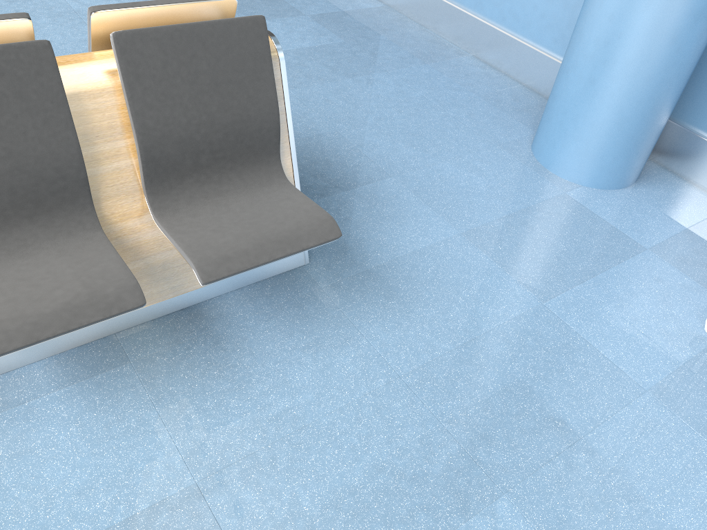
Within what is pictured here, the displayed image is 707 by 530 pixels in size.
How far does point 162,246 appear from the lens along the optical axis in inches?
81.3

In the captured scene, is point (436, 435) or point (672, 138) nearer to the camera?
point (436, 435)

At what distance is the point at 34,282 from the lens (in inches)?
64.8

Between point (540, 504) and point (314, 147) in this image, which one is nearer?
point (540, 504)

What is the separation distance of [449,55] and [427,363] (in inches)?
110

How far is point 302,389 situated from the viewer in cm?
198

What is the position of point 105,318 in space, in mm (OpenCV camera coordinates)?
(-652, 141, 1612)

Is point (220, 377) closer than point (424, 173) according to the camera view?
Yes

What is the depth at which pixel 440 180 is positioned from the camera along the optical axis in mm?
3031

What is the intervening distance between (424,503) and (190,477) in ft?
2.18

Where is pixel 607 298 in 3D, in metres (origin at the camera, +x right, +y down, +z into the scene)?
(1.04, 0.14, 2.52)

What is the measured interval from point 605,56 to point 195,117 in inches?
75.7

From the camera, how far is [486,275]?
2533 millimetres

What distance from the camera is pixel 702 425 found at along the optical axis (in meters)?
2.08

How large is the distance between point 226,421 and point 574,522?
1.06 m

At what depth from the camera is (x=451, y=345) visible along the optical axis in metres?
2.21

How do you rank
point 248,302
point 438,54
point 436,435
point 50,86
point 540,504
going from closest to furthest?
point 50,86 → point 540,504 → point 436,435 → point 248,302 → point 438,54

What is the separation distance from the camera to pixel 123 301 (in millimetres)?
1642

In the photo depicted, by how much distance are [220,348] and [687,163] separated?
8.90 feet

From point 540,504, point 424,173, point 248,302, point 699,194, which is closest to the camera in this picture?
point 540,504

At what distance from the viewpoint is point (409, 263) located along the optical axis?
252 cm

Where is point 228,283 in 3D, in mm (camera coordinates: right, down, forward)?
(-460, 70, 2258)

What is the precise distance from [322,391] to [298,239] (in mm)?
499
